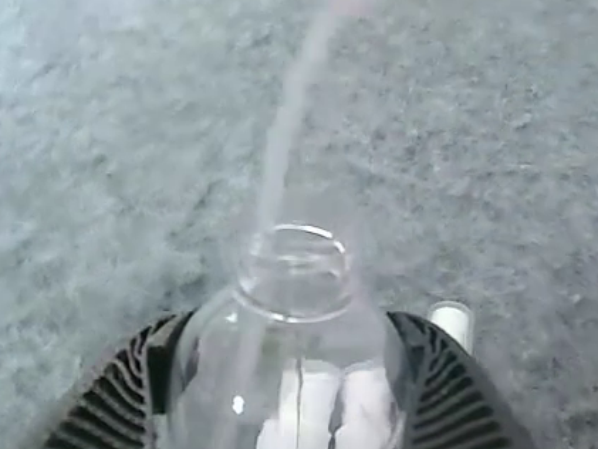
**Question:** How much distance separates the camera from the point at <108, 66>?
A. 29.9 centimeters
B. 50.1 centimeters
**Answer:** A

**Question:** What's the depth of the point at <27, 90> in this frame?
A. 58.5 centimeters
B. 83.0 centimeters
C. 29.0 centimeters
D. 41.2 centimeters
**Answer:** C

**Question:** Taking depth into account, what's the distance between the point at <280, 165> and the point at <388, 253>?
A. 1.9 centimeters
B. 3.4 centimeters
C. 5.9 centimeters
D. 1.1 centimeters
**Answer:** C

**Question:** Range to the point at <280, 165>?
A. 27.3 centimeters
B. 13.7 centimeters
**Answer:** A

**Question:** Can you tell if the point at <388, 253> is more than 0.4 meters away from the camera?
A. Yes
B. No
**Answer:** B

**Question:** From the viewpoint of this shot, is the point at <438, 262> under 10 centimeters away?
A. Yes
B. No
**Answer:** B

